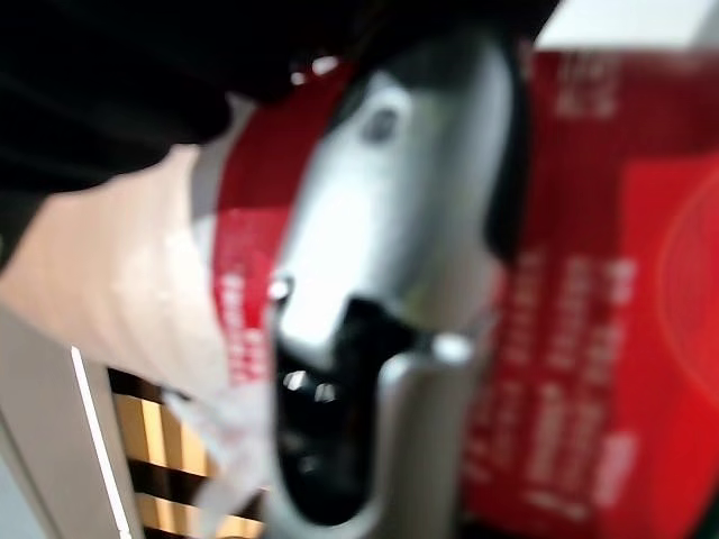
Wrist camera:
Give me the range from the camera to pixel 257,246.
=> ~6.8 cm
Which is the more faraway one, pixel 301,133 or pixel 116,257?
=> pixel 116,257
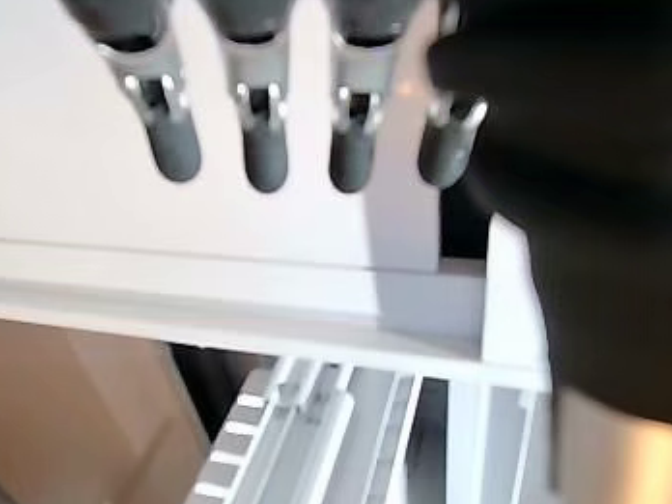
Give me the range from the camera to pixel 595,369.
=> ~7.5 cm
Which is the more faraway one, pixel 228,288 or pixel 445,43?
=> pixel 228,288
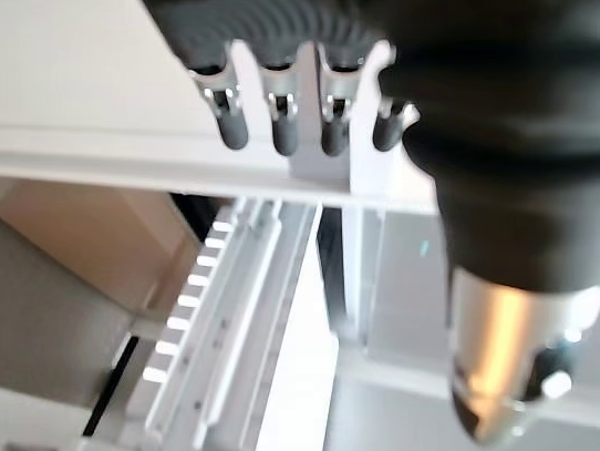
Give me the range from the camera to pixel 155,391.
=> ~40.2 cm
Which is the more faraway one, pixel 534,335 or pixel 220,413?
=> pixel 220,413
